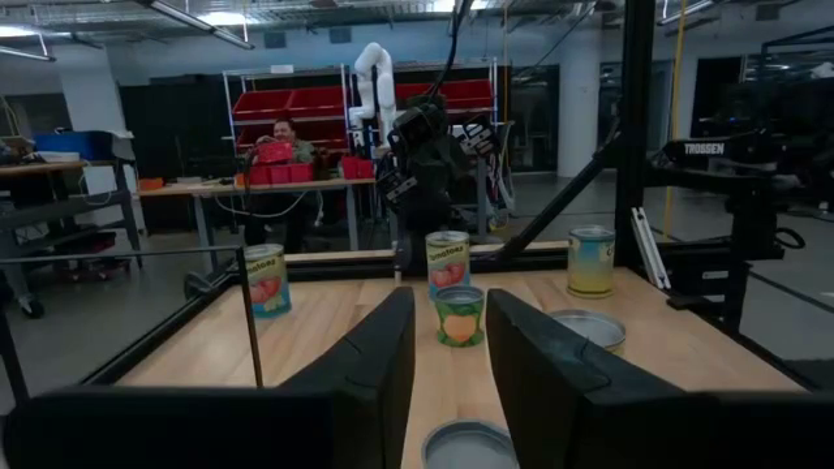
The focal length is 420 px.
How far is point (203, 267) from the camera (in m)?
3.63
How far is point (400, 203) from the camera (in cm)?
61.6
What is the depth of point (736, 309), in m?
0.78
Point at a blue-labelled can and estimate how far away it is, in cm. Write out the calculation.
Pixel: (592, 239)
Edge pixels: (589, 297), (592, 226)
Span in pixels = √((592 − 589)² + (297 − 226)²) = 71 px
Real span ≈ 11.1 cm
Depth = focal length × real span ÷ span in pixels = 420 × 11.1 ÷ 71 = 65.7 cm
